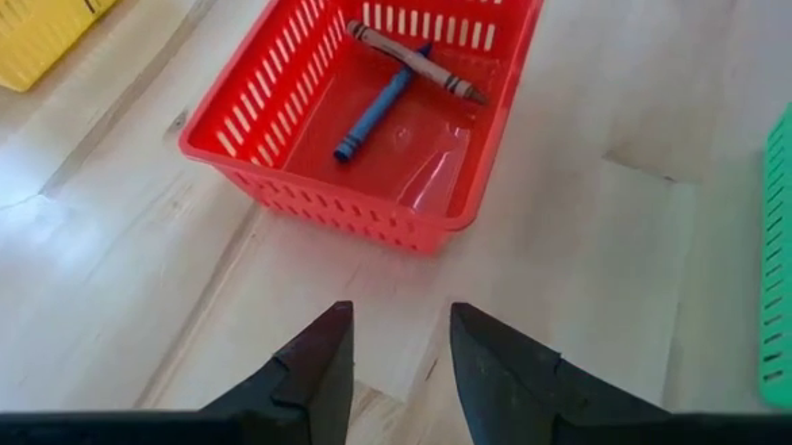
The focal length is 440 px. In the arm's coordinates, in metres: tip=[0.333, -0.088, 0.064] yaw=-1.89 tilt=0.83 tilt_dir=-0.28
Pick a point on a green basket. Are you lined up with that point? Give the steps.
Green basket: pixel (772, 306)
Going straight down, the gripper lands at: (397, 377)
Gap right in the image ≈ 0.140 m
Gap up in the image ≈ 0.022 m
Image right, in the arm's axes = (cos(yaw), sin(yaw)) = (cos(-1.89), sin(-1.89)) = (-0.314, -0.949)
Image up, in the arm's axes = (-sin(yaw), cos(yaw)) = (0.949, -0.314)
Move = gap right · image right + gap up · image up = 0.140 · (-0.314, -0.949) + 0.022 · (0.949, -0.314) = (-0.023, -0.140) m
New position = tip + move = (0.333, -0.088) + (-0.023, -0.140) = (0.310, -0.228) m
Distance to move = √((-0.023)² + (-0.140)²) = 0.142 m
Lined up (within 0.02 m)? 0.142 ≥ 0.02, so no
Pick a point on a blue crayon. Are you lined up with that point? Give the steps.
Blue crayon: pixel (354, 138)
Going straight down, the gripper lands at: (397, 377)
Gap right in the image ≈ -0.018 m
Gap up in the image ≈ 0.111 m
Image right, in the arm's axes = (cos(yaw), sin(yaw)) = (cos(-1.89), sin(-1.89)) = (-0.314, -0.949)
Image up, in the arm's axes = (-sin(yaw), cos(yaw)) = (0.949, -0.314)
Move = gap right · image right + gap up · image up = -0.018 · (-0.314, -0.949) + 0.111 · (0.949, -0.314) = (0.111, -0.018) m
New position = tip + move = (0.333, -0.088) + (0.111, -0.018) = (0.444, -0.106) m
Distance to move = √(0.111² + (-0.018)²) = 0.112 m
Lined up (within 0.02 m)? 0.112 ≥ 0.02, so no
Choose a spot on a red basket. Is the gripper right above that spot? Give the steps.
Red basket: pixel (303, 77)
Going straight down, the gripper lands at: (397, 377)
Gap right in the image ≈ -0.043 m
Gap up in the image ≈ 0.144 m
Image right, in the arm's axes = (cos(yaw), sin(yaw)) = (cos(-1.89), sin(-1.89)) = (-0.314, -0.949)
Image up, in the arm's axes = (-sin(yaw), cos(yaw)) = (0.949, -0.314)
Move = gap right · image right + gap up · image up = -0.043 · (-0.314, -0.949) + 0.144 · (0.949, -0.314) = (0.150, -0.004) m
New position = tip + move = (0.333, -0.088) + (0.150, -0.004) = (0.483, -0.092) m
Distance to move = √(0.150² + (-0.004)²) = 0.150 m
Lined up (within 0.02 m)? 0.150 ≥ 0.02, so no
